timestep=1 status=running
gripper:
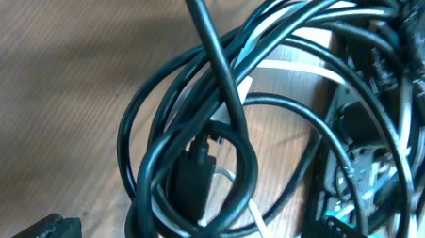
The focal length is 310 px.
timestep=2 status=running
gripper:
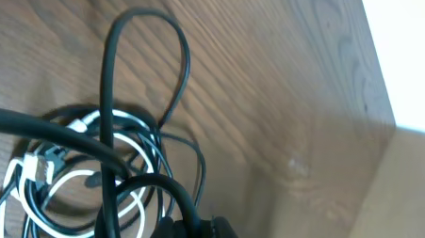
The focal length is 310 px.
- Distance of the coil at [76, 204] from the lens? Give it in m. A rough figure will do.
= 0.24
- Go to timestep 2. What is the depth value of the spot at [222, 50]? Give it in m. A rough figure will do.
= 0.32
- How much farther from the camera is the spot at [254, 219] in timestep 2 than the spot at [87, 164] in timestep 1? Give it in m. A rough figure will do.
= 0.19
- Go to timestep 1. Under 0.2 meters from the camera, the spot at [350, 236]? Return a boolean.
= true
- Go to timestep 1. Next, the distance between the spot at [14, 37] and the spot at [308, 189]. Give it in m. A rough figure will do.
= 0.36
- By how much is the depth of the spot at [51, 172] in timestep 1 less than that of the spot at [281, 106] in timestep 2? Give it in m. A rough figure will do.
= 0.18
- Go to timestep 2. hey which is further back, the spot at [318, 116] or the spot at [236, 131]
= spot at [318, 116]
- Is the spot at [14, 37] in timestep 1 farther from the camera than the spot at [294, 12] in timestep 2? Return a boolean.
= false
